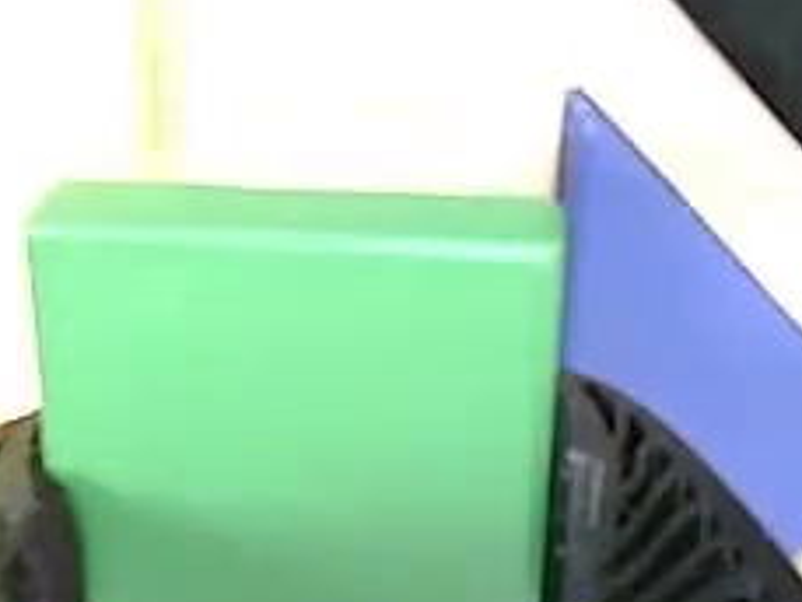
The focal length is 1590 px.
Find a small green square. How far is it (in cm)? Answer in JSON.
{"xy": [295, 383], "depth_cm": 11.7}
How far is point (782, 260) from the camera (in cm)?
15.1
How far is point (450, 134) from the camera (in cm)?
14.5
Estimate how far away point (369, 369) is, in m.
0.116
